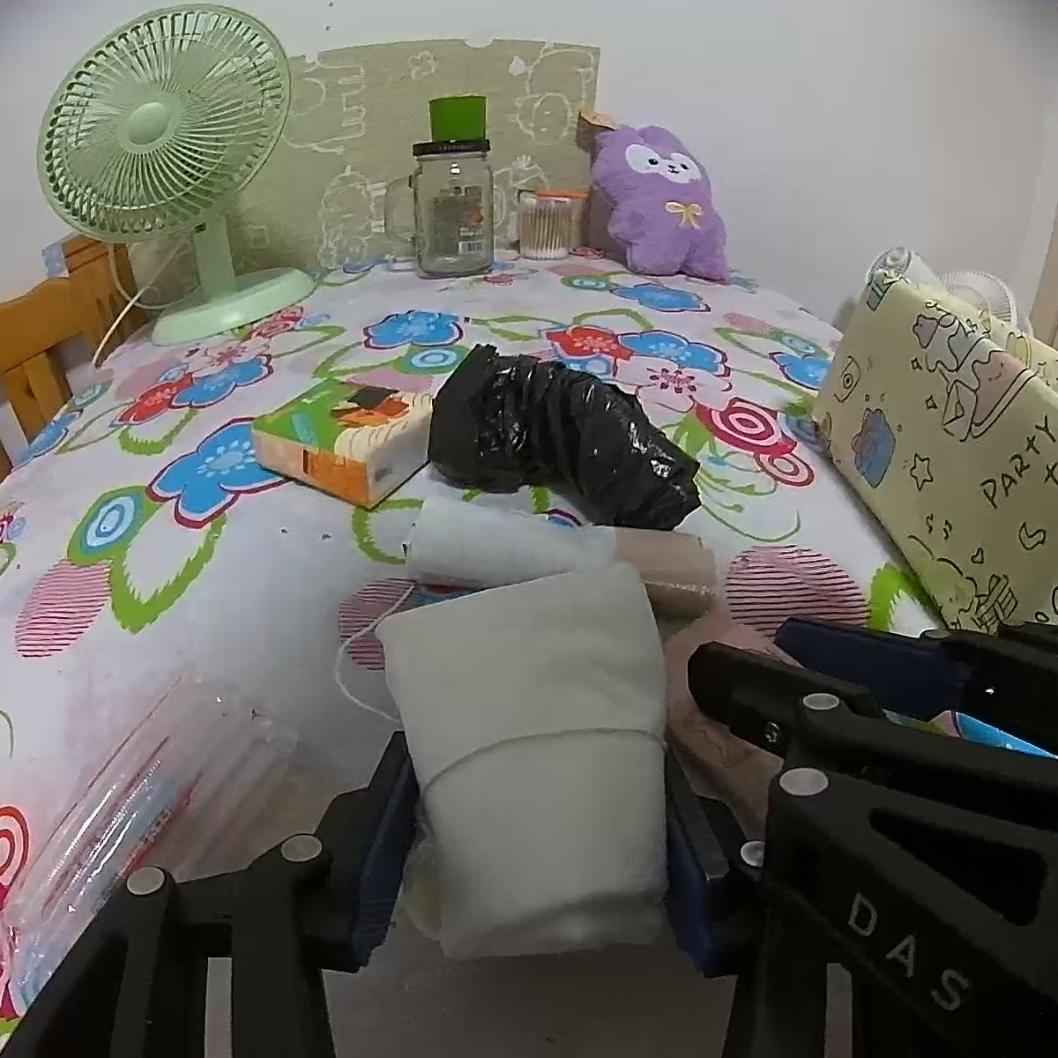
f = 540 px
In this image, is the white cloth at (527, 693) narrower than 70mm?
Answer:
Yes.
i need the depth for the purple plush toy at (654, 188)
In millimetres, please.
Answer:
Approximately 430mm.
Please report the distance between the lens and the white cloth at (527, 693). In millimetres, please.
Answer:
Roughly 102mm from the viewpoint.
